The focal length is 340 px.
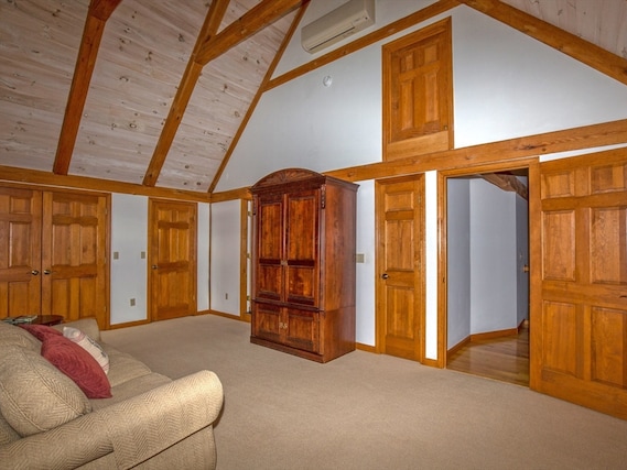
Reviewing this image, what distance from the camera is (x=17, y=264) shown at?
189 inches

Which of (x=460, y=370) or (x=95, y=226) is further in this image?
(x=95, y=226)

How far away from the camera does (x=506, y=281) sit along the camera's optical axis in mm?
5019

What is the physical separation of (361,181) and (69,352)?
3.34 m

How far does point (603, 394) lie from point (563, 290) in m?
0.82

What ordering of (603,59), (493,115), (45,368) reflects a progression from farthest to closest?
(493,115) → (603,59) → (45,368)

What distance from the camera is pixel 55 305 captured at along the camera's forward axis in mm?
5098

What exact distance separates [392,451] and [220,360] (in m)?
2.34

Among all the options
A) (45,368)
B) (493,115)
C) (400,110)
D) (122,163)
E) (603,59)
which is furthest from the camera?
(122,163)

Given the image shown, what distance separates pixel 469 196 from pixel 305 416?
11.8 ft

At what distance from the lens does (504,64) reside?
3202mm

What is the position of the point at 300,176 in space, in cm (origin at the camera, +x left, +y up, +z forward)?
(15, 68, 403)

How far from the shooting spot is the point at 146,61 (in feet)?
14.6

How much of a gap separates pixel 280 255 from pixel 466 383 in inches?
94.1

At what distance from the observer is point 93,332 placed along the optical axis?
305 cm

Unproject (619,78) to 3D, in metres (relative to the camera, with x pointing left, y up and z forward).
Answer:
(-2.38, 1.21, 2.59)

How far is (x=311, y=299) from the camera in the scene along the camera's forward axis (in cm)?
388

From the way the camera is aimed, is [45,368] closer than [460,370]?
Yes

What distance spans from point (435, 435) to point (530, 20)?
11.5ft

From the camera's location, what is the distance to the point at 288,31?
521 cm

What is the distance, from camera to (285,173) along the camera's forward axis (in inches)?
165

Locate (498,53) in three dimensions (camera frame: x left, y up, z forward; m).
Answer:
(-1.77, 1.74, 3.23)
